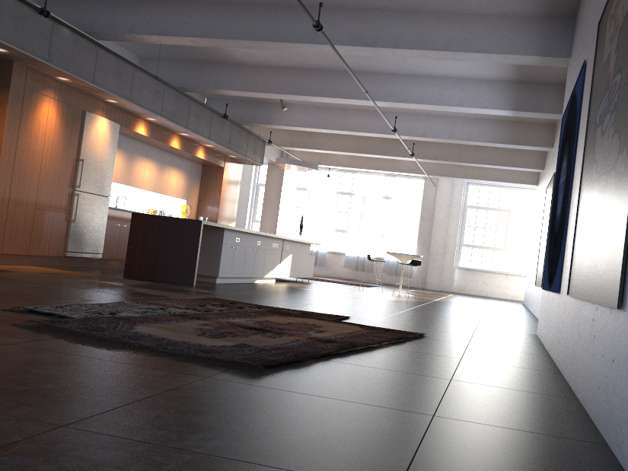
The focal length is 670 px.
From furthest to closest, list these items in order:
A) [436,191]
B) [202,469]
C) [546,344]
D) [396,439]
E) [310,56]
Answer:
[436,191] → [310,56] → [546,344] → [396,439] → [202,469]

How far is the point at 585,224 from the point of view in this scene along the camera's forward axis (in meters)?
4.43

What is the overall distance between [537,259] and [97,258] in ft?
29.7

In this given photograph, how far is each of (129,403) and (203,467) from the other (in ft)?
2.49

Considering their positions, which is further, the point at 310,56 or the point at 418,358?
the point at 310,56

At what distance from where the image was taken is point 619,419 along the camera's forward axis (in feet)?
8.64

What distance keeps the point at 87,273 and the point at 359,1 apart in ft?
17.5

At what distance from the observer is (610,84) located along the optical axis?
3991mm

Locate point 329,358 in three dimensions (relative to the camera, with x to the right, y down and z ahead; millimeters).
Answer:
(105, 797, 4352)

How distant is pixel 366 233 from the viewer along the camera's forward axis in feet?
76.1

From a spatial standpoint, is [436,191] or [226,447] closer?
[226,447]

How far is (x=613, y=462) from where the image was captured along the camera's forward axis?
252cm

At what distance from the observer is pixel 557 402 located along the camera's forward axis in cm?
369

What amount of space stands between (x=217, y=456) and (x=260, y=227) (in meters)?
19.3

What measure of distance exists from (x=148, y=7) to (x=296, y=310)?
510 centimetres

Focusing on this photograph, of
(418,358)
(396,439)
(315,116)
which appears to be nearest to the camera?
(396,439)

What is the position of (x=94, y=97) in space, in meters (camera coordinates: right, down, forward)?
(-3.46, -2.17, 10.92)

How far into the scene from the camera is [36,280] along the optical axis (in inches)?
303

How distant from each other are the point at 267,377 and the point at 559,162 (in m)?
5.59

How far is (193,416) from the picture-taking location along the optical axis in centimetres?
253

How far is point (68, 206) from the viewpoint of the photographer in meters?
10.6

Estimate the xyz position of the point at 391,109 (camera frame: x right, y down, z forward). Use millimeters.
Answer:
(1672, -2705, 14467)

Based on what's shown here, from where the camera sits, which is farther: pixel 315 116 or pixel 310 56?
pixel 315 116
